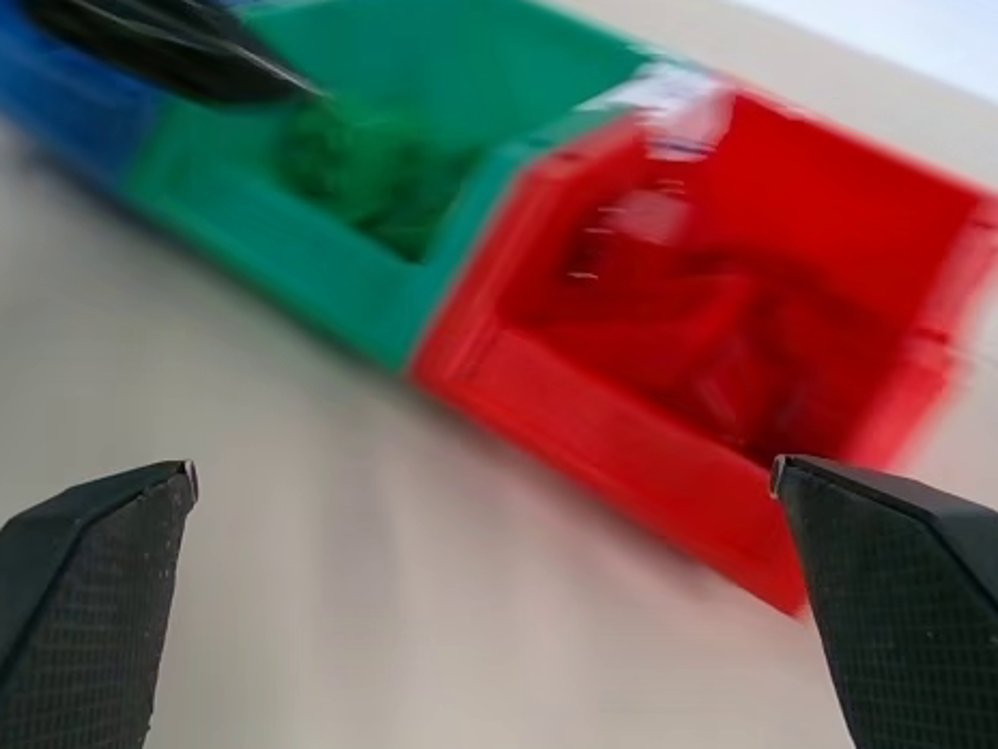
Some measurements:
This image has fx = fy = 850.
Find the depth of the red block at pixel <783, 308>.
~30.5 cm
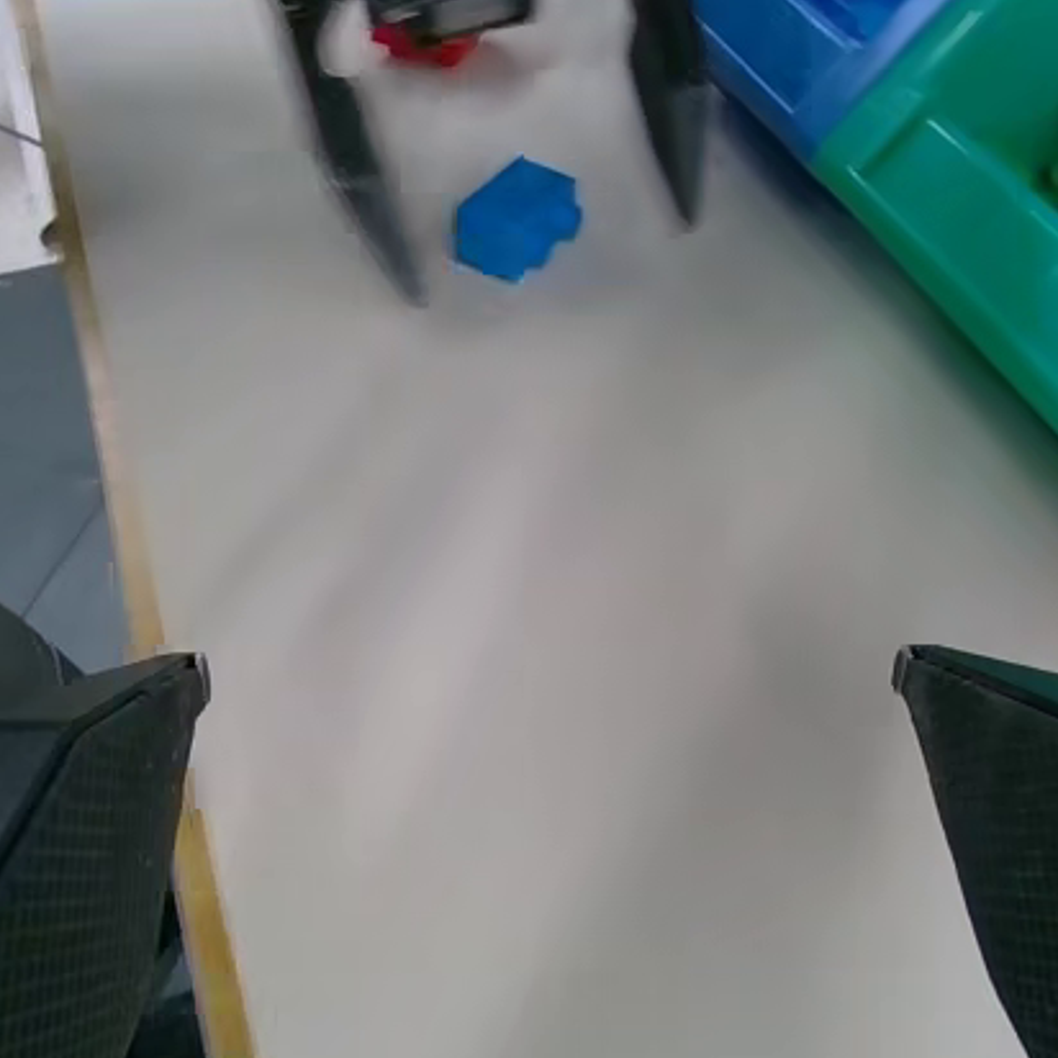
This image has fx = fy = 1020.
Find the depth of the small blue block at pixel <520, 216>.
~26.1 cm
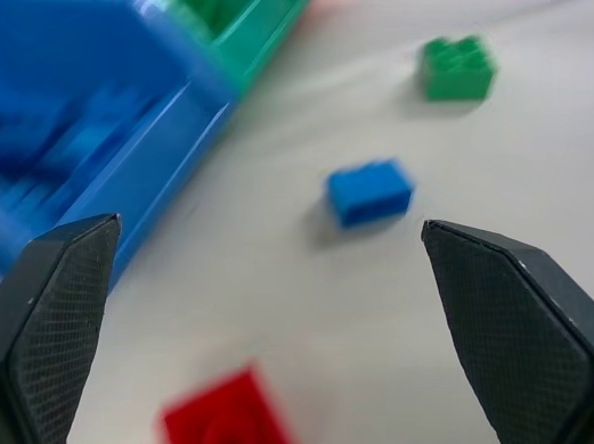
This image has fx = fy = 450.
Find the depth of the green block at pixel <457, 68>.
~23.8 cm
